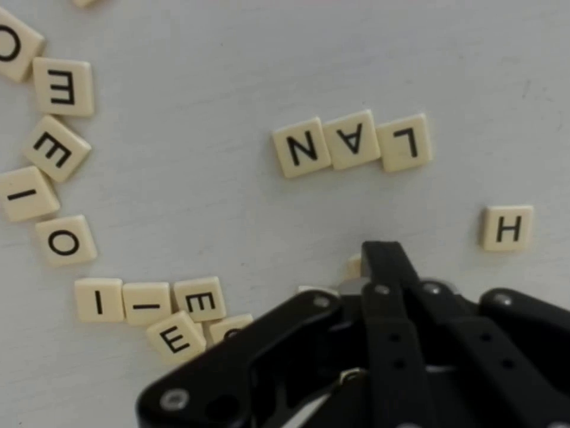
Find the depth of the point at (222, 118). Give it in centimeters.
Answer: Maybe 16.4cm.
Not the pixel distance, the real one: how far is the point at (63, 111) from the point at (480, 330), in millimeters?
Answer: 152mm or so.
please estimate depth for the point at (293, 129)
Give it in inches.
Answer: The point at (293, 129) sits about 6.4in away.
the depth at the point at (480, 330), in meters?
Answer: That's 0.097m.
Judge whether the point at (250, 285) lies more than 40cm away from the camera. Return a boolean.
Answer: false
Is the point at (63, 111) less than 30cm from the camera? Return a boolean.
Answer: true
